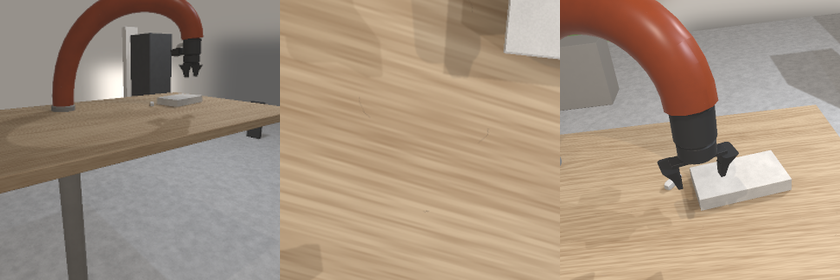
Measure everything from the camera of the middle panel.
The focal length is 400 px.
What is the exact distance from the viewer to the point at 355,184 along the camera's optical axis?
22.3 centimetres

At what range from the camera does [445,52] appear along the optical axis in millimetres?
196

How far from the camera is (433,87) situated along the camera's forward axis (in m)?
0.201

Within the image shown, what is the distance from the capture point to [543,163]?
197 millimetres

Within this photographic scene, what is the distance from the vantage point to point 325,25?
0.206 m

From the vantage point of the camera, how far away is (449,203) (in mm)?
214

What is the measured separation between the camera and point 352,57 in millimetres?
207

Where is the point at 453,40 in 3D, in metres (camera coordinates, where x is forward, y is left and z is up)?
(0.194, -0.017, 0.048)

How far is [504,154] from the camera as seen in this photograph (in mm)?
201

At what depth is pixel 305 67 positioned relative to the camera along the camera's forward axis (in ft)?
0.702
